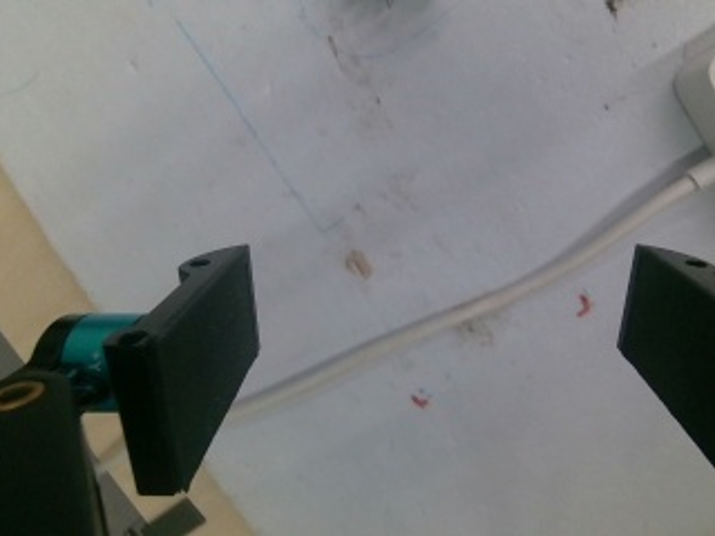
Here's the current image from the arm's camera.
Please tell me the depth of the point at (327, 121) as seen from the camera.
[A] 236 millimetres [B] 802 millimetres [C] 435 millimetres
A
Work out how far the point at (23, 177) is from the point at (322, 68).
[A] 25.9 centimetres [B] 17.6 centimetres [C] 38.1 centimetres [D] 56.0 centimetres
B
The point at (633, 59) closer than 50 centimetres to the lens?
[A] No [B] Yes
B
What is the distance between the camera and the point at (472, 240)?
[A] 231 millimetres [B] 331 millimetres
A
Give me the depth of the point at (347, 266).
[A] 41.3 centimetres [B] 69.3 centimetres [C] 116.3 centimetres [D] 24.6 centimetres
D
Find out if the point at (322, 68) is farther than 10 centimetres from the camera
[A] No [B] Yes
B
